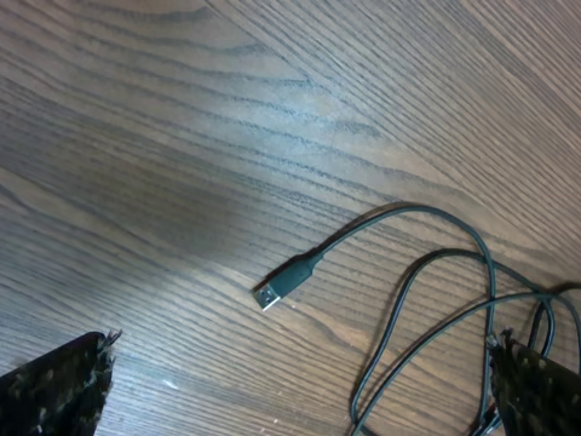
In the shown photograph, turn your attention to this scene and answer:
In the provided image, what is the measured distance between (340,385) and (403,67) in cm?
21.9

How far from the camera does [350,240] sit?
254mm

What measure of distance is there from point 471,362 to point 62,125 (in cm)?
32.4

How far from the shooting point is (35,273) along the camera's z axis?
213 millimetres

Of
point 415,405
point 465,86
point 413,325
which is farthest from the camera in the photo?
point 415,405

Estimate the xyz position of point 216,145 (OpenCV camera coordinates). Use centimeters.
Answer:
(-4.1, -4.0, 22.0)

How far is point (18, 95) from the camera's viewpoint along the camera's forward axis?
192mm

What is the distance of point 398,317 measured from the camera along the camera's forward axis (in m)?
0.279

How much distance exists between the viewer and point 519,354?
83 mm

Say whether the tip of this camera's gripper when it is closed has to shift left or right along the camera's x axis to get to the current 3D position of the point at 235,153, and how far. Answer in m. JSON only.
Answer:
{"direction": "left", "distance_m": 0.034}

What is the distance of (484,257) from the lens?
282 millimetres

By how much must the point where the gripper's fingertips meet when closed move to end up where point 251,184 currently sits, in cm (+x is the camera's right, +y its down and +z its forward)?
(-2.6, -5.3, 13.4)

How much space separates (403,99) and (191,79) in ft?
0.411

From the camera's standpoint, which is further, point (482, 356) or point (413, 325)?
point (482, 356)

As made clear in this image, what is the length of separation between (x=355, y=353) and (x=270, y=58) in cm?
20.1

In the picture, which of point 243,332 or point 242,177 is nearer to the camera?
point 242,177

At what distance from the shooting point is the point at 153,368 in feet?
0.795

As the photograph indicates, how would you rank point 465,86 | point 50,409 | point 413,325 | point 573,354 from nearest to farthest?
point 50,409
point 465,86
point 413,325
point 573,354

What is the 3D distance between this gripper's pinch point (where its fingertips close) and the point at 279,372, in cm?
18.4

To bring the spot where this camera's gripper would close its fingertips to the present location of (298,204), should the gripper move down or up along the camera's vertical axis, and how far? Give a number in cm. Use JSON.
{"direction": "up", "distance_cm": 4.2}

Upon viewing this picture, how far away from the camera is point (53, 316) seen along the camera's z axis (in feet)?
0.724

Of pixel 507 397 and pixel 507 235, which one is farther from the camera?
pixel 507 235

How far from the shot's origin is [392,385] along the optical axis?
29.3 cm

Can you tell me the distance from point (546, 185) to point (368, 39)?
17.5 cm

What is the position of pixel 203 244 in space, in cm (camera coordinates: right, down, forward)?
(-5.0, 1.5, 23.1)

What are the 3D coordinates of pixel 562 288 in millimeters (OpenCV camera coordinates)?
(224, 58, 312)

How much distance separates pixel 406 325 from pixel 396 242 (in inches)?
2.56
